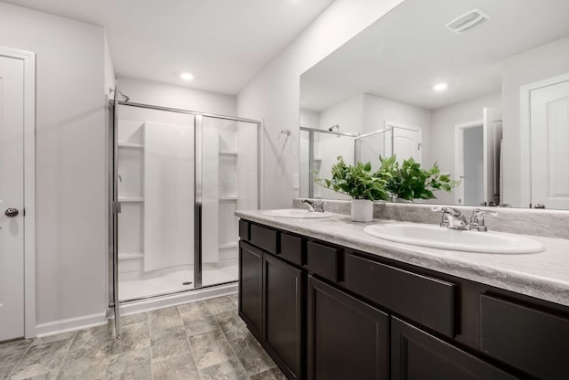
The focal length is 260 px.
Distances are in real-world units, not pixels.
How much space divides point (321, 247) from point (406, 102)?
3.27 ft

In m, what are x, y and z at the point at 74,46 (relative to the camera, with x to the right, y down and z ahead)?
(-1.66, -1.14, 2.02)

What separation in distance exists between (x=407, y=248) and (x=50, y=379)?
6.58 feet

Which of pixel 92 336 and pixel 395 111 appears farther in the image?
pixel 92 336

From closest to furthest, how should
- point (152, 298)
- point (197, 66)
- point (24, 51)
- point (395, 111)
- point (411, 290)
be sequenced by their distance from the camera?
1. point (411, 290)
2. point (395, 111)
3. point (24, 51)
4. point (152, 298)
5. point (197, 66)

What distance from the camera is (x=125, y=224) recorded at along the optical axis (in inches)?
118

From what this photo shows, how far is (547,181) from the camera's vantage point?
38.7 inches

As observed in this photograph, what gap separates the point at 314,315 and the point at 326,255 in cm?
30

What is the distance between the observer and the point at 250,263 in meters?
1.76

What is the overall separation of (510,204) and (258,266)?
1303 millimetres

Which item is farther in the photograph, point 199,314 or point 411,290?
point 199,314

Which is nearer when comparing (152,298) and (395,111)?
(395,111)

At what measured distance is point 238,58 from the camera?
8.96 feet

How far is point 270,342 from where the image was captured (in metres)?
1.49

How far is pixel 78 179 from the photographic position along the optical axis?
80.0 inches

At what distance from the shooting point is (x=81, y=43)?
6.74 ft

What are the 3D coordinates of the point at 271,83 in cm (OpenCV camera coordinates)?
(-14, -114, 278)

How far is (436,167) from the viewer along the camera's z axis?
1.37 metres

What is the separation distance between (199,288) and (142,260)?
0.91 m

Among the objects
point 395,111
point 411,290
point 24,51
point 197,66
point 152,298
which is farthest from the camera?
point 197,66

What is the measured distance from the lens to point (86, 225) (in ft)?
6.74

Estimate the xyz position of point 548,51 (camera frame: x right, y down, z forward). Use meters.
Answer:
(0.98, -0.51, 0.97)

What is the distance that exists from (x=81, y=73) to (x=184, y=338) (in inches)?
86.1
